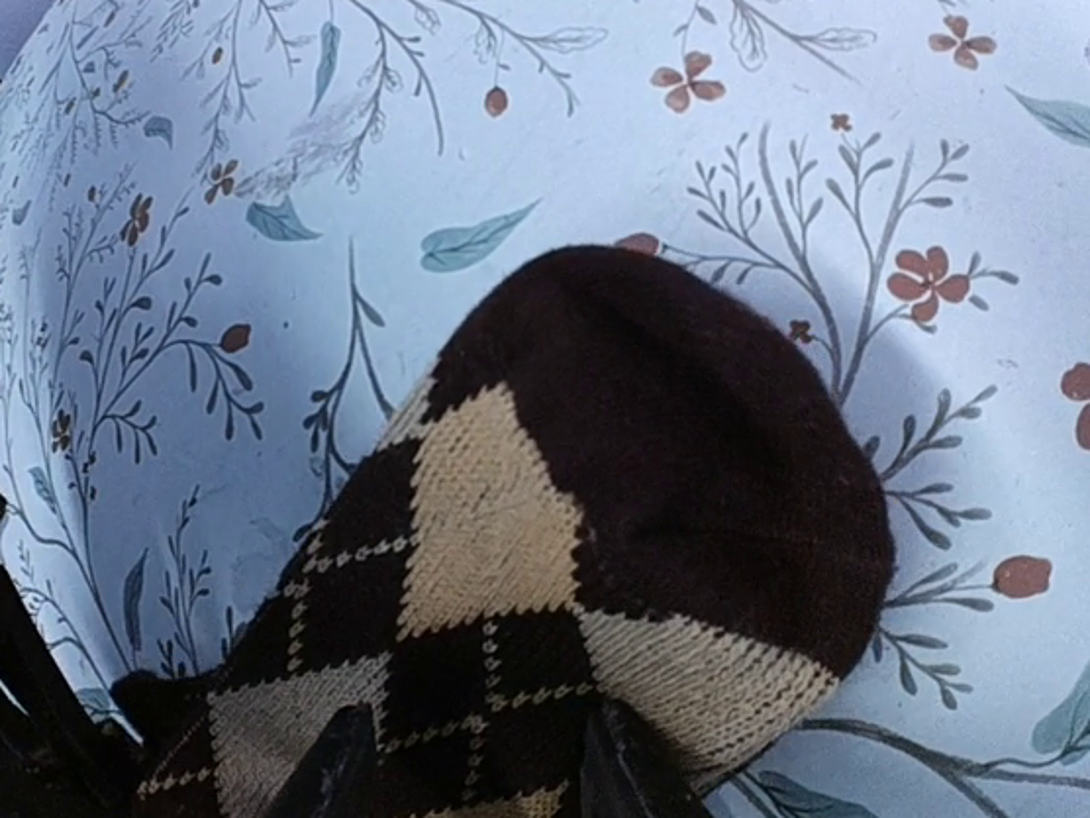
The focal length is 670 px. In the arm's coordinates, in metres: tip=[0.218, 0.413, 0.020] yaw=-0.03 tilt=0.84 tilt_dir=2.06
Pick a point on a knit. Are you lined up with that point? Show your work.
Knit: pixel (516, 585)
Going straight down, the gripper lands at: (482, 731)
Gap right in the image ≈ 0.008 m
Gap up in the image ≈ 0.023 m
Image right, in the arm's axes = (cos(yaw), sin(yaw)) = (cos(-0.03), sin(-0.03)) = (1.000, -0.030)
Image up, in the arm's axes = (-sin(yaw), cos(yaw)) = (0.030, 1.000)
Move = gap right × image right + gap up × image up = 0.008 × (1.000, -0.030) + 0.023 × (0.030, 1.000) = (0.009, 0.023) m
New position = tip + move = (0.218, 0.413) + (0.009, 0.023) = (0.227, 0.436) m
Distance to move = √(0.009² + 0.023²) = 0.025 m
Lined up (within 0.02 m)? 0.025 ≥ 0.02, so no
